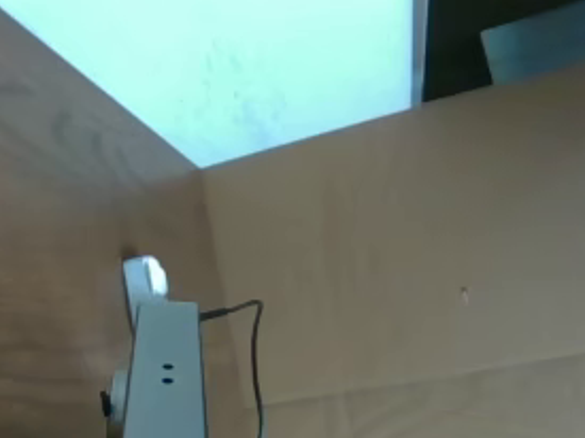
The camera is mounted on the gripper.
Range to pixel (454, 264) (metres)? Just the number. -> 1.072
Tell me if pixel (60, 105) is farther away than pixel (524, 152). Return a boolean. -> False
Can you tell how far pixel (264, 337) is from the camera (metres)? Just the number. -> 1.112
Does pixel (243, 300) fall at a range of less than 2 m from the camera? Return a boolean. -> True
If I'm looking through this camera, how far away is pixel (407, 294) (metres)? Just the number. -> 1.077
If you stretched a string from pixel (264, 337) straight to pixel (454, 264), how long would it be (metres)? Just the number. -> 0.303
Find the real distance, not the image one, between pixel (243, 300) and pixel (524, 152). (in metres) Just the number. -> 0.468
